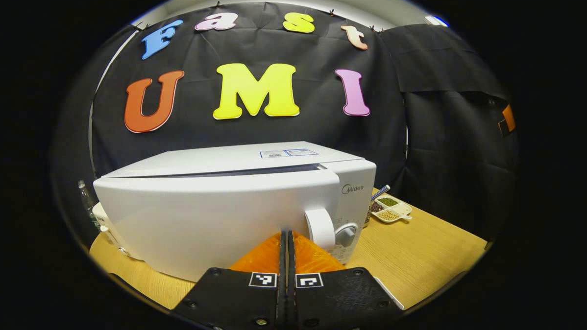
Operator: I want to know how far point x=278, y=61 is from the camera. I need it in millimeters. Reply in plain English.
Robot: The camera is separated from point x=278, y=61 by 543 mm.
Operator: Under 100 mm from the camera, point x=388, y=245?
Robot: nope
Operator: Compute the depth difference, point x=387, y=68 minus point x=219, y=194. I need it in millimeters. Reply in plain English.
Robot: The range offset of point x=387, y=68 beyond point x=219, y=194 is 526 mm.
